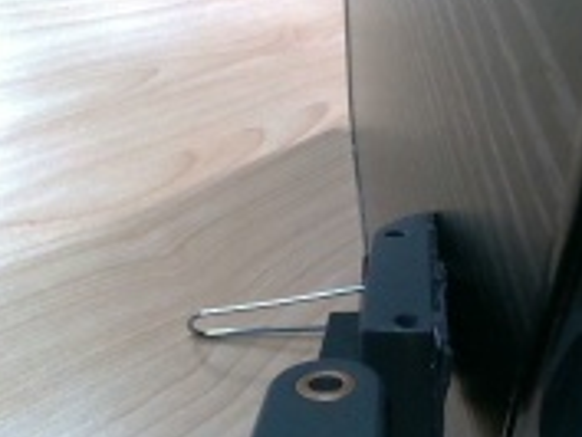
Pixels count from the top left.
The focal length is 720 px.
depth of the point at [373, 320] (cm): 9
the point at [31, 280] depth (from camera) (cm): 29
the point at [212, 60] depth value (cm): 42
